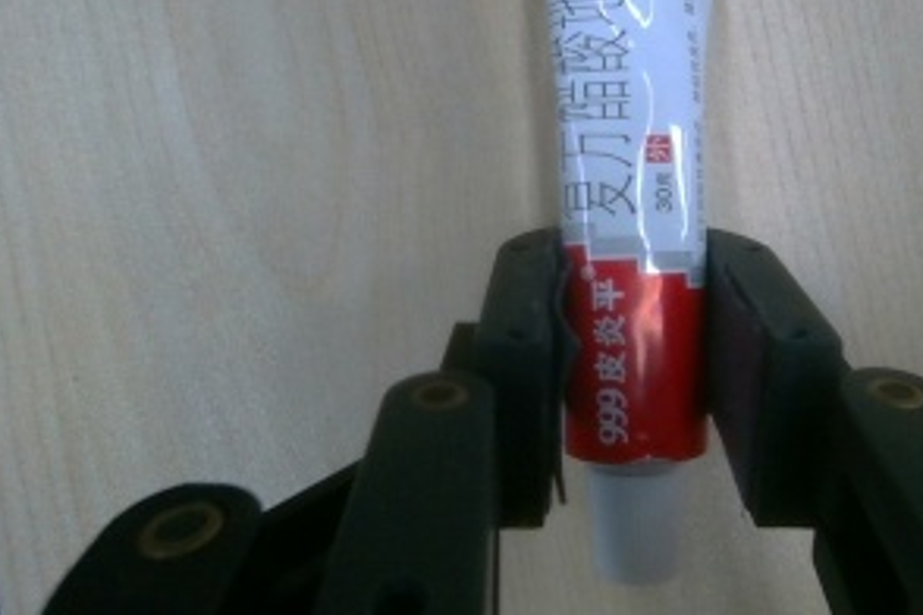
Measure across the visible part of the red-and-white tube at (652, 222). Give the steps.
Physical span ≈ 1.8 cm
Edges: (563, 222), (704, 222)
Span in pixels = 704 − 563 = 141 px
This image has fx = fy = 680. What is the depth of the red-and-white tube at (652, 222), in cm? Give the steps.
Depth = focal length × physical span / span in pixels = 680 × 1.8 / 141 = 8.7 cm
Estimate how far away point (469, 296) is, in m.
0.114
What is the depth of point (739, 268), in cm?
8.7
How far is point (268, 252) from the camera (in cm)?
11.3
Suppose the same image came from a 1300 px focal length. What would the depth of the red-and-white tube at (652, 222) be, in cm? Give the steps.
Depth = focal length × physical span / span in pixels = 1300 × 1.8 / 141 = 16.6 cm
